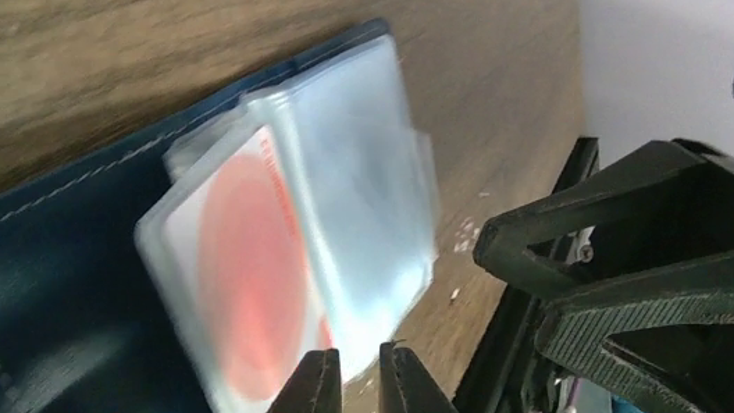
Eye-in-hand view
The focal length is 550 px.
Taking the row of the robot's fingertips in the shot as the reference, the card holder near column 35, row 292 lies above it.
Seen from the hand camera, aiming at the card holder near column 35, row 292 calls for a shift up.
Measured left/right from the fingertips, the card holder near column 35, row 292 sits 5.8 cm to the left.
